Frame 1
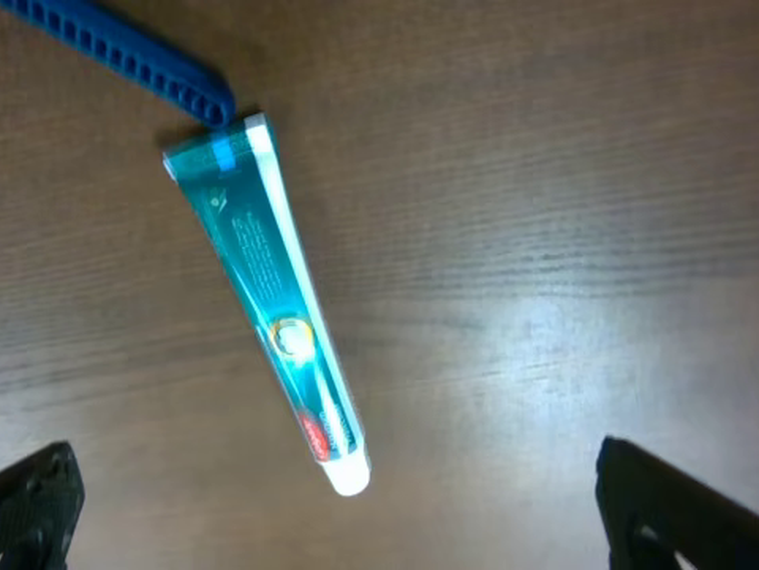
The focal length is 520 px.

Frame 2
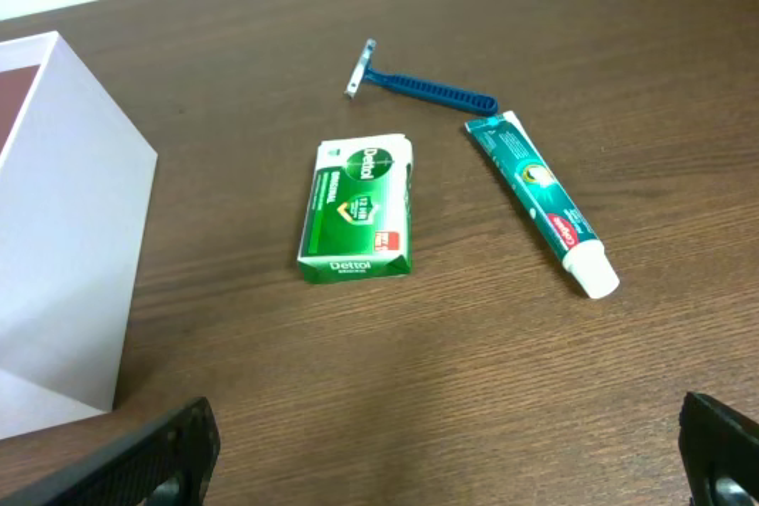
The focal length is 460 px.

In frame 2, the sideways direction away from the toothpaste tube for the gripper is left.
